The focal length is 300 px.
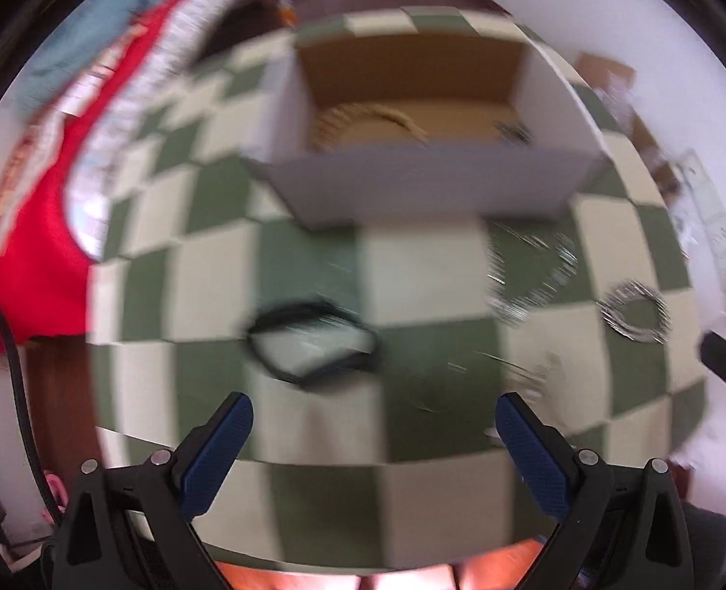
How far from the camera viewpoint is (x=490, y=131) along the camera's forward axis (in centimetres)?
18.4

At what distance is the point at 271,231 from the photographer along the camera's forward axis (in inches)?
7.38

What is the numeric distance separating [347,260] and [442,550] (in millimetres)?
191

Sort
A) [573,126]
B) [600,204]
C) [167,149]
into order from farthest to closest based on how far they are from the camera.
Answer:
1. [167,149]
2. [600,204]
3. [573,126]

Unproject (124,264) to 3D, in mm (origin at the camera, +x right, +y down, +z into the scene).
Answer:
(-220, -31, 206)

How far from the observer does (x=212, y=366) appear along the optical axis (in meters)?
0.17

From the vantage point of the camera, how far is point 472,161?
4.70 inches

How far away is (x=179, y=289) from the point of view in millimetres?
189

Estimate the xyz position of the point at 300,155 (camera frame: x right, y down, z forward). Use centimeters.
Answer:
(-2.7, -6.1, 11.7)

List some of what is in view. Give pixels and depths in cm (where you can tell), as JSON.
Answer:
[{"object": "box", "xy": [419, 183], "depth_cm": 13.9}, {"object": "black band", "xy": [313, 342]}]

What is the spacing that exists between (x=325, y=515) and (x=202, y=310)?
154mm

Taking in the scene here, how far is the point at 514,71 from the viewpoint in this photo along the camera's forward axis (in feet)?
0.51

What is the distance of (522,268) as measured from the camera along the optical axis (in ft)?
0.53

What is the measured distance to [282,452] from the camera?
0.15 metres

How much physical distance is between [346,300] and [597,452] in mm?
192

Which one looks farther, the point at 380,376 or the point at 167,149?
the point at 167,149

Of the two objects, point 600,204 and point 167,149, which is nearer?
point 600,204

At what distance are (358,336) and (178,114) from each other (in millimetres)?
330
